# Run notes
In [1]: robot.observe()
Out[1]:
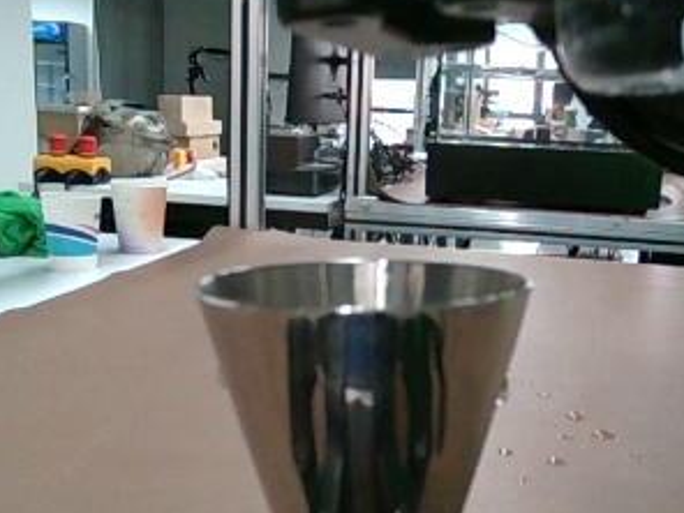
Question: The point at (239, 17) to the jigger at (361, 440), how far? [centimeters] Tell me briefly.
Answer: Somewhere around 117.7 cm.

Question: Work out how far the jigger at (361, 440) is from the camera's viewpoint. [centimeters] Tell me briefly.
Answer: 9.8 cm, roughly.

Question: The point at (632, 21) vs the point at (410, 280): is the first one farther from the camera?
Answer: Yes

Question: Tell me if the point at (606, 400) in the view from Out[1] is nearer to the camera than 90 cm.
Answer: Yes

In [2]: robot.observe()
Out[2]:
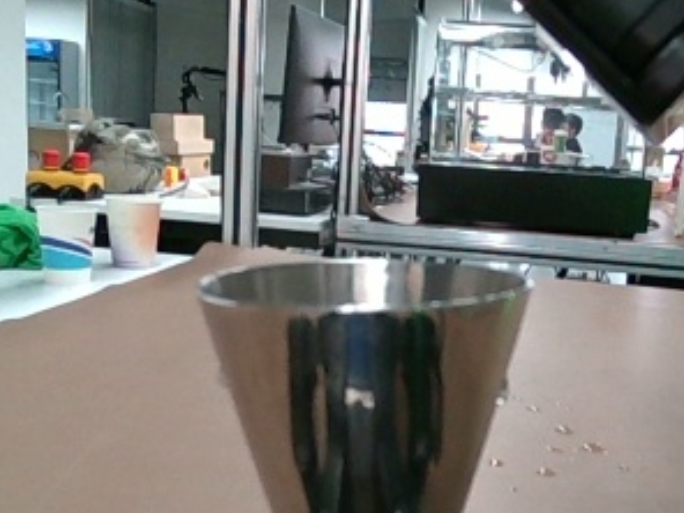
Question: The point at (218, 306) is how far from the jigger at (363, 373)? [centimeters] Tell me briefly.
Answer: 1.9 cm or so.

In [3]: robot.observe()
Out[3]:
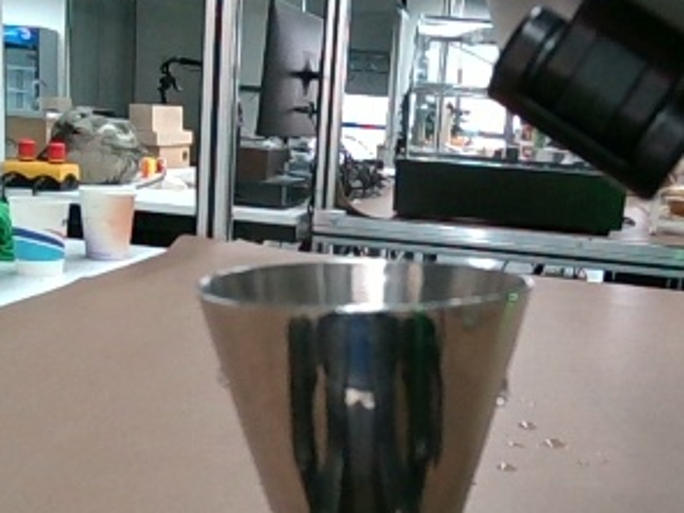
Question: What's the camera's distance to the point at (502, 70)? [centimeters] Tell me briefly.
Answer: Maybe 19.8 cm.

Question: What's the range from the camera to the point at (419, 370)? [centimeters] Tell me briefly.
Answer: Depth: 9.7 cm.

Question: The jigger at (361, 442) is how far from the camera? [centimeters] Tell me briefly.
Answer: The depth is 9.9 cm.

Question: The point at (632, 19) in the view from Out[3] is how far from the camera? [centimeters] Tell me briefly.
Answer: I'd estimate 18.2 cm.

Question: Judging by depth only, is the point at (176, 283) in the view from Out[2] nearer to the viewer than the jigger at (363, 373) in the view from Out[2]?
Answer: No

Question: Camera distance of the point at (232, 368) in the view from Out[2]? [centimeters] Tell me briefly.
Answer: It's about 10.4 cm away.

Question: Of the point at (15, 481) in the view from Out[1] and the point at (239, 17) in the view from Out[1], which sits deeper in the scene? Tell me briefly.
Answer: the point at (239, 17) in the view from Out[1]

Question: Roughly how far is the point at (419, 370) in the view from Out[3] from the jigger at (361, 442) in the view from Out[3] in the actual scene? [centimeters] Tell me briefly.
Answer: The distance is about 1.1 cm.

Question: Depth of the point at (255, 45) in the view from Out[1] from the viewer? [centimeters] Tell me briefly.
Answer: It's 122.4 cm away.

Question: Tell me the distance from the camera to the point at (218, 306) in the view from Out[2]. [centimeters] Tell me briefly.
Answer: Around 10.3 cm.

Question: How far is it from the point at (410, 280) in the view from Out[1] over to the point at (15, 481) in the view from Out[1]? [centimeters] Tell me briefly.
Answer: They're about 38.3 cm apart.

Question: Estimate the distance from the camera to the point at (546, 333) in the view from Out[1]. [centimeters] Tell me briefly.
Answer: 78.5 cm from the camera.

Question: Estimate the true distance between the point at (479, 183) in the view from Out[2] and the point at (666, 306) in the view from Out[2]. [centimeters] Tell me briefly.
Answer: Close to 86.2 cm.

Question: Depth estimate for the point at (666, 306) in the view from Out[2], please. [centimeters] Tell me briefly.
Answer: It's roughly 104.5 cm from the lens.

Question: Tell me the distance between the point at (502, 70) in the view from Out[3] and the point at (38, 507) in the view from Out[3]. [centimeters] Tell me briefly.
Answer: Close to 33.5 cm.

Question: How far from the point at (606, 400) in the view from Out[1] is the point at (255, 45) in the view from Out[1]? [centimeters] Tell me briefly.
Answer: Straight line: 78.7 cm.

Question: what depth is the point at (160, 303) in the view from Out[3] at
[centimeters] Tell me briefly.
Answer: Looks like 88.9 cm.

